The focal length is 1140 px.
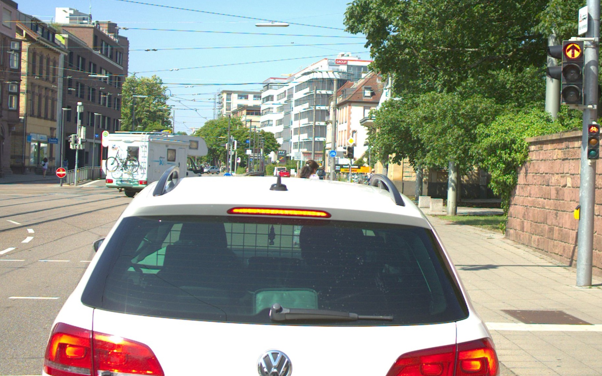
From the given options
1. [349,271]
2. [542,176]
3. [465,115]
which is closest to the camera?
[349,271]

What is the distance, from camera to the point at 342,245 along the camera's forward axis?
390cm

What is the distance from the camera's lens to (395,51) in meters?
29.1

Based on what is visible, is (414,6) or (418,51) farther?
(418,51)

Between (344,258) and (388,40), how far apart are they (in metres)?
25.6

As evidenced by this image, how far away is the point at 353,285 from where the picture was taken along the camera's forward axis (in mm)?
3837

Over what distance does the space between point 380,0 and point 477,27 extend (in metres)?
2.79

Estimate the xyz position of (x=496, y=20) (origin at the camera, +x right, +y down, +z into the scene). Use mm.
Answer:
(4626, -3950, 26879)

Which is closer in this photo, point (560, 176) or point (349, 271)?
point (349, 271)

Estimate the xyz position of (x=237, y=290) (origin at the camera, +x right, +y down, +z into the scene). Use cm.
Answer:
(-21, 34, 381)

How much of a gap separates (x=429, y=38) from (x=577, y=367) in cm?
1774

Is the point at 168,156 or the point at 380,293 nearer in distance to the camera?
the point at 380,293

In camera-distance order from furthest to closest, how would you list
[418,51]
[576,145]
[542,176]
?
1. [418,51]
2. [542,176]
3. [576,145]

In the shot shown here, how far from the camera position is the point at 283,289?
376cm

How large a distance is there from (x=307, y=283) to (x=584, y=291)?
1123 cm

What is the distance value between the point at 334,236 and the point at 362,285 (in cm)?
22

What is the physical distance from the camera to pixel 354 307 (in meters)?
3.71

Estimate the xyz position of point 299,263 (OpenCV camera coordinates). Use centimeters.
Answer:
(-1, 25, 385)

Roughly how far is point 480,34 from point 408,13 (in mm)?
1746

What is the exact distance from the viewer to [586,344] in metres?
9.64

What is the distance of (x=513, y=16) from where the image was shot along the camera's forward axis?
2762cm

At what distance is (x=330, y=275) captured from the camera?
3799mm

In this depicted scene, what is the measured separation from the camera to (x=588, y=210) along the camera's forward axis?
17.5 metres
